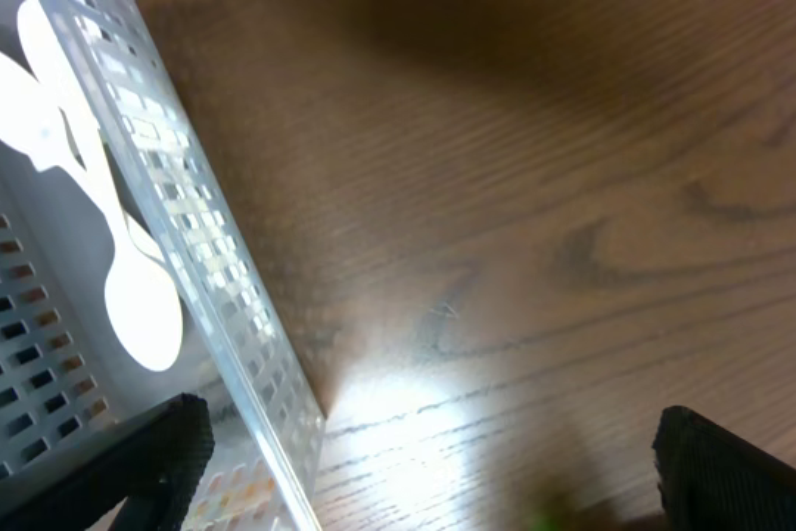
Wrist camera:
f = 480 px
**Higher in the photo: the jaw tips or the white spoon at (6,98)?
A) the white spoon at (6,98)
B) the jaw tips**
A)

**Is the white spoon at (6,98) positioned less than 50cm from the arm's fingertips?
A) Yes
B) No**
A)

